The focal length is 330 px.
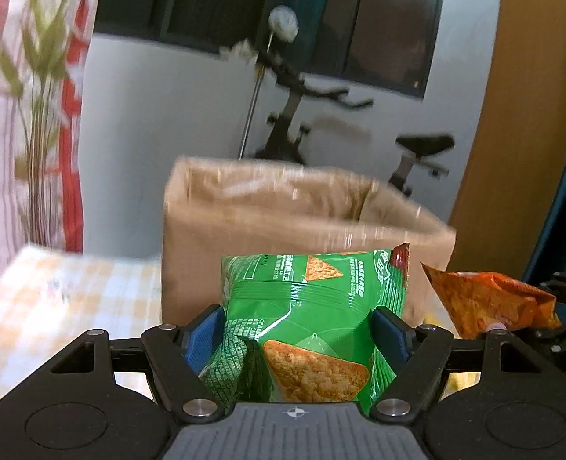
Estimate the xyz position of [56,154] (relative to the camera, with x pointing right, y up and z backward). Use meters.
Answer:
(-0.527, 0.175, -0.616)

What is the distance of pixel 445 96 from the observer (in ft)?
4.161

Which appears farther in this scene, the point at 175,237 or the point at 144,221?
the point at 144,221

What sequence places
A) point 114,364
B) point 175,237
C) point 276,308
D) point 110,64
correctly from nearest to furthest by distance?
point 114,364 → point 276,308 → point 175,237 → point 110,64

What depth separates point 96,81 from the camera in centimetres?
93.4

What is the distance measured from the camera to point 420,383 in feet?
0.215

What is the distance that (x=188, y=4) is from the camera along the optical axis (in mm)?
1259

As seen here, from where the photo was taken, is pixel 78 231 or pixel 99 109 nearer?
pixel 78 231

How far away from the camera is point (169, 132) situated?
134.6cm

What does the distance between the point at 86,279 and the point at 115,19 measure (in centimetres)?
114.3

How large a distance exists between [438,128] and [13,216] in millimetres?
1545

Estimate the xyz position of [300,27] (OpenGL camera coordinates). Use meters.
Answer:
(0.092, 1.205, -1.690)

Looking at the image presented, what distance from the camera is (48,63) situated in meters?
0.481

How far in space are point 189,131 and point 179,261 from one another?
52.24 inches

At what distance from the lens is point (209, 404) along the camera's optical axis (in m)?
0.061

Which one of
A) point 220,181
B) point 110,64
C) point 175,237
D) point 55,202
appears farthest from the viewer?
point 110,64

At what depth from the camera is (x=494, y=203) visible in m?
0.793

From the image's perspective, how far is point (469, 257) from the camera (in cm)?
86.1

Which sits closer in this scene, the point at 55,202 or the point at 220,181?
the point at 220,181

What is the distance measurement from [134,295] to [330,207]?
0.328 m

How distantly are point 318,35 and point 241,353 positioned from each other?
1947mm

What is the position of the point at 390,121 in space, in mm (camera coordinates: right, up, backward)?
(503, 514, -1429)

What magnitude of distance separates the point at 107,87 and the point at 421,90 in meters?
1.341
